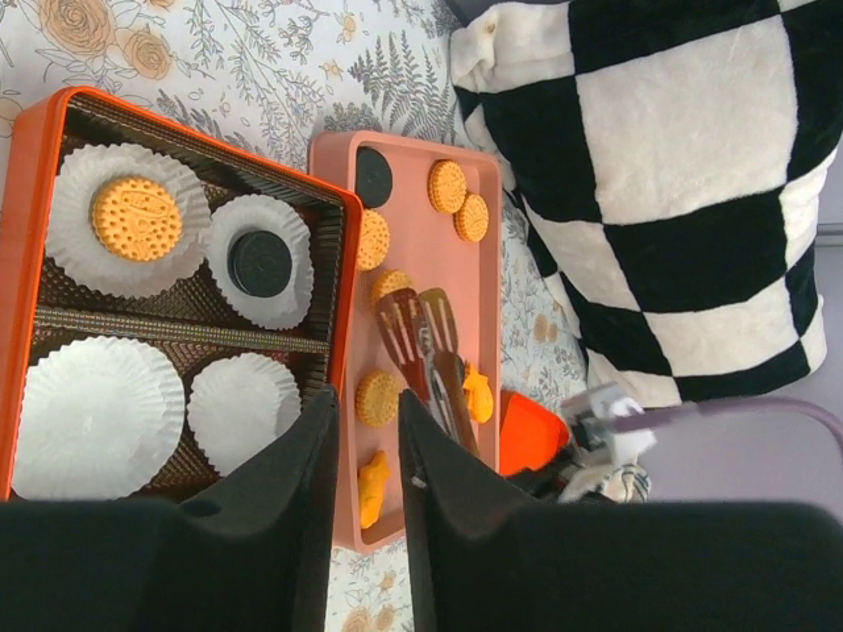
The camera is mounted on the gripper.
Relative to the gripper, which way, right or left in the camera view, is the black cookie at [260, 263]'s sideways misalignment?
left

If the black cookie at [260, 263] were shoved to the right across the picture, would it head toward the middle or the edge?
the middle

